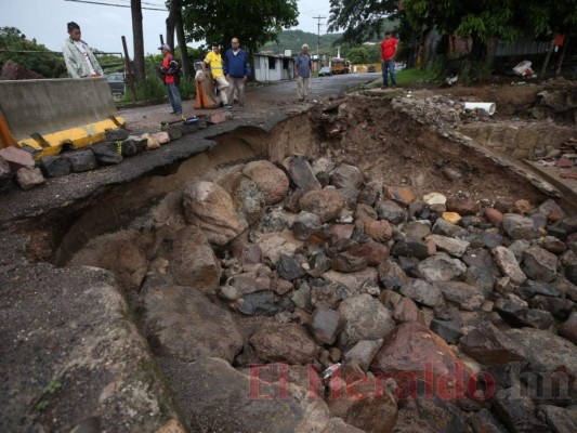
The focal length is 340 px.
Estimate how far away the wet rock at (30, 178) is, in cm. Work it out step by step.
Edge pixels: (16, 178), (45, 178)
Real span ≈ 26.5 cm
Span in pixels = 45 - 16 = 29 px
Distance = focal length · real span / span in pixels = 340 · 26.5 / 29 = 310.7 cm
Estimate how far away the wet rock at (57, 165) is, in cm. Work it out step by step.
Edge pixels: (39, 165), (71, 165)
Real span ≈ 31.3 cm
Span in pixels = 71 - 39 = 32 px
Distance = focal length · real span / span in pixels = 340 · 31.3 / 32 = 332.6 cm
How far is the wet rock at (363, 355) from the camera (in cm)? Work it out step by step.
Edge pixels: (382, 339), (363, 370)
Real span ≈ 32.3 cm
Span in pixels = √((382 - 363)² + (370 - 339)²) = 36 px
Distance = focal length · real span / span in pixels = 340 · 32.3 / 36 = 305.1 cm
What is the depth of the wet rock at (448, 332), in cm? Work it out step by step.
Edge pixels: (432, 320), (459, 338)
Real span ≈ 33.4 cm
Span in pixels = √((459 - 432)² + (338 - 320)²) = 32 px
Distance = focal length · real span / span in pixels = 340 · 33.4 / 32 = 354.9 cm
